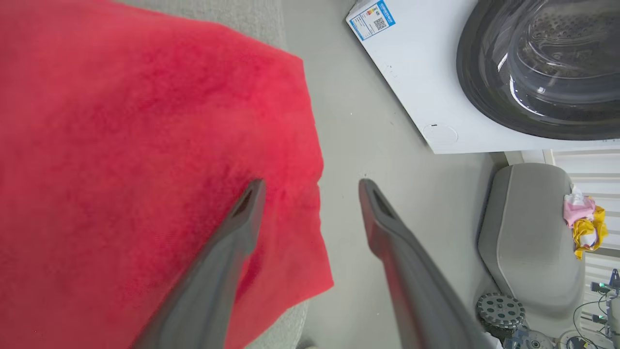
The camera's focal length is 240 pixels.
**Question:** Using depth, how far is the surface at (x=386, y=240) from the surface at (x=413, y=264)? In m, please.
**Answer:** 0.012 m

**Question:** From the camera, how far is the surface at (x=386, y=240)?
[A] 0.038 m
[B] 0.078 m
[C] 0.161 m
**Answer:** B

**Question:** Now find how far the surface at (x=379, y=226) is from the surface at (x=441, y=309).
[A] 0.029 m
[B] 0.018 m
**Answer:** A

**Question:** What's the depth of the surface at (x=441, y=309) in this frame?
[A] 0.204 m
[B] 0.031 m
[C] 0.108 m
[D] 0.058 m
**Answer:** D

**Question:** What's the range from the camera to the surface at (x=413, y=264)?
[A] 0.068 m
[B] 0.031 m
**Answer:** A

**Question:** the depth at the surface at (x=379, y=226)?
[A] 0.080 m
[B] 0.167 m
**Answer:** A

